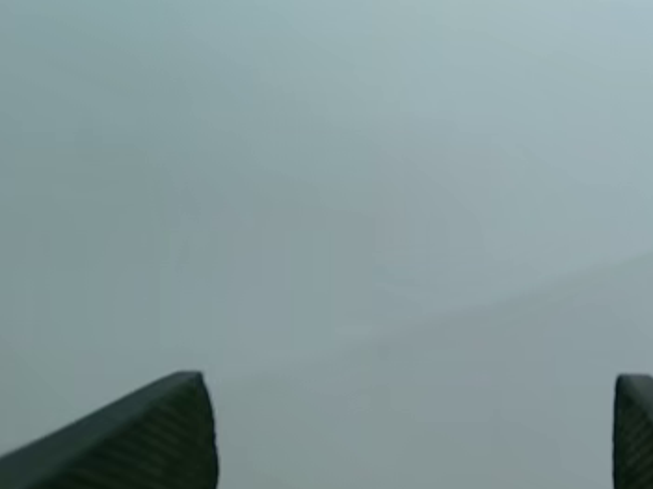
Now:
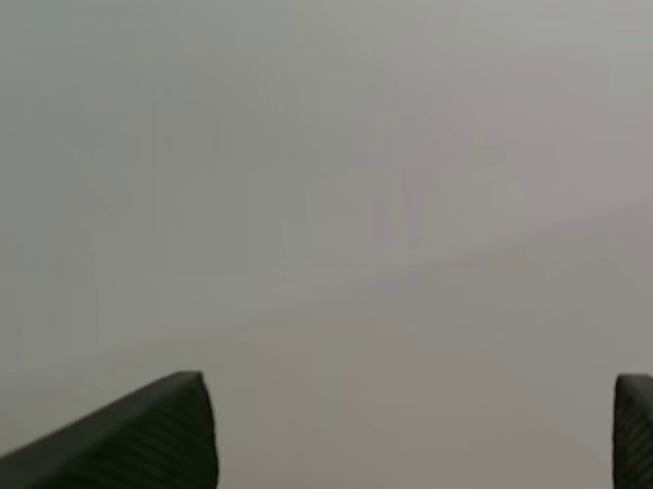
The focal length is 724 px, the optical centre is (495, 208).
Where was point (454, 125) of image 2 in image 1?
[390, 198]
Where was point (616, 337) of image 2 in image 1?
[566, 414]
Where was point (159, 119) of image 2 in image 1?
[69, 197]
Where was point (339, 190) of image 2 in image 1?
[267, 268]
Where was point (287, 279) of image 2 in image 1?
[212, 365]
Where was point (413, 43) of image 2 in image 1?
[345, 114]
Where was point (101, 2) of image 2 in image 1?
[5, 73]
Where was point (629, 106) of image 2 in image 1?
[571, 175]
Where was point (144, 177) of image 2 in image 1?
[52, 259]
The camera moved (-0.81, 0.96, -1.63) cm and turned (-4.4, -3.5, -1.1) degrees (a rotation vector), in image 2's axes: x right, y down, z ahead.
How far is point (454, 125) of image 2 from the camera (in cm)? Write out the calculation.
Same point in image 1: (390, 198)
Lens distortion: small
With the camera's turn undone = (390, 198) rotated by (4.4, 3.5, 1.1) degrees = (435, 141)
Shift in x = 435 - 454 = -19 px
Pixels from centre = 435 - 495 = -60 px
Depth = (focal length · move right - pixels from centre · move ahead) / shift = (724 · (-0.81) - (-60) · (-1.63)) / (-19) = (-586.44 - 97.8) / (-19) = -684.24 / (-19) = 36.0 cm
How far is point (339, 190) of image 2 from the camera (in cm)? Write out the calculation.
Same point in image 1: (267, 268)
Lens distortion: small
With the camera's turn undone = (267, 268) rotated by (4.4, 3.5, 1.1) degrees = (315, 208)
Shift in x = 315 - 339 = -24 px
Pixels from centre = 315 - 495 = -180 px
Depth = (focal length · move right - pixels from centre · move ahead) / shift = (724 · (-0.81) - (-180) · (-1.63)) / (-24) = (-586.44 - 293.4) / (-24) = -879.84 / (-24) = 36.7 cm
